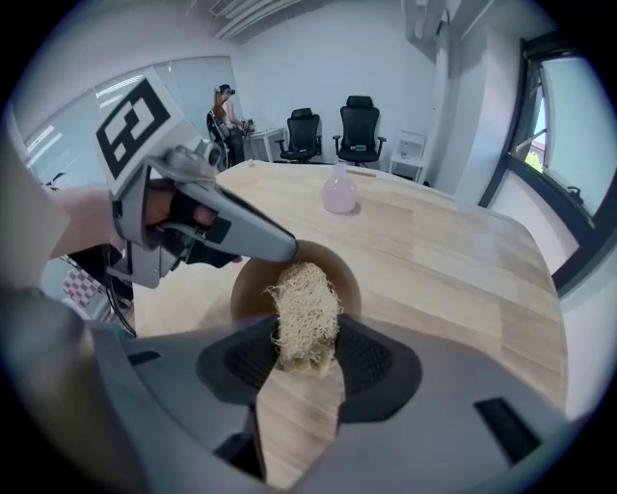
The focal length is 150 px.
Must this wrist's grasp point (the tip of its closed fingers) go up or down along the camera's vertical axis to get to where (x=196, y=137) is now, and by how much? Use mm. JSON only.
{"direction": "up", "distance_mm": 140}

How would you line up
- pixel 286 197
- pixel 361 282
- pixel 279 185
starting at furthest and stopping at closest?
pixel 279 185 → pixel 286 197 → pixel 361 282

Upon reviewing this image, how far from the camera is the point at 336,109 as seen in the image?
163.6cm

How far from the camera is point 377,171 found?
0.461m

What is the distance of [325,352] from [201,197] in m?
0.134

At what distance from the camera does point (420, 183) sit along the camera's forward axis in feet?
4.875

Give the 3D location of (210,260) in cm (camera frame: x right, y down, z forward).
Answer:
(-11.1, 2.0, 14.5)

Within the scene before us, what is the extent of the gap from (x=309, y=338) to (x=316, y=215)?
0.256 m

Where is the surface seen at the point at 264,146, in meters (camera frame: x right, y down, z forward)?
(-0.796, -1.750, 2.259)

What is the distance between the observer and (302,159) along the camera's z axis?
73.89 inches

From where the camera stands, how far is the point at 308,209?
0.328 meters

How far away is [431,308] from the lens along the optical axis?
150mm

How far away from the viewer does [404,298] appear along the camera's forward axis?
6.57 inches

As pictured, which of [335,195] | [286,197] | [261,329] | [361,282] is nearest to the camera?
[261,329]

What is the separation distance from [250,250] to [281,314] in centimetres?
5.2

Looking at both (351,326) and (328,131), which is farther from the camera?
(328,131)

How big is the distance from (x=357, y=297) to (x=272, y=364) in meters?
0.085

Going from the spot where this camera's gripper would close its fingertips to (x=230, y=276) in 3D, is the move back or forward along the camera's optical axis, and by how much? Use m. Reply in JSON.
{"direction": "forward", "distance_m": 0.117}

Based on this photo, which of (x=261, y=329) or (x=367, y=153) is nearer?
(x=261, y=329)

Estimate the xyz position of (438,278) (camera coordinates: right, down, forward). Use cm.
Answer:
(19.9, 5.4, 17.6)

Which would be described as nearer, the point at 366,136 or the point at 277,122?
the point at 366,136

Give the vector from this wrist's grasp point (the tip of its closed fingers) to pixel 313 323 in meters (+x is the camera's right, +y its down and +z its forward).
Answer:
(0.010, 0.002, -0.015)

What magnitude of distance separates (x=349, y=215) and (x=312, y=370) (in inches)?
10.74

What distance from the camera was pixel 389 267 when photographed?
203 millimetres

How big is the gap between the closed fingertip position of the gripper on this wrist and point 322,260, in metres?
0.048

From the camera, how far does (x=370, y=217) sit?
28.7 cm

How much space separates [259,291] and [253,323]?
1.66 inches
